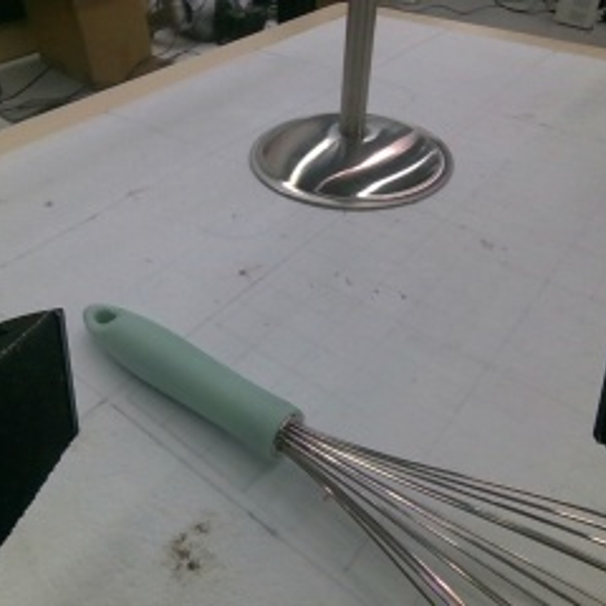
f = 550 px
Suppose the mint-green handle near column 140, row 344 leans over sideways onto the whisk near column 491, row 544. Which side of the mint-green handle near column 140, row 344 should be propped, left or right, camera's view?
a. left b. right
b

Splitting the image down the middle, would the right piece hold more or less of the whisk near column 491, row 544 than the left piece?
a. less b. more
b

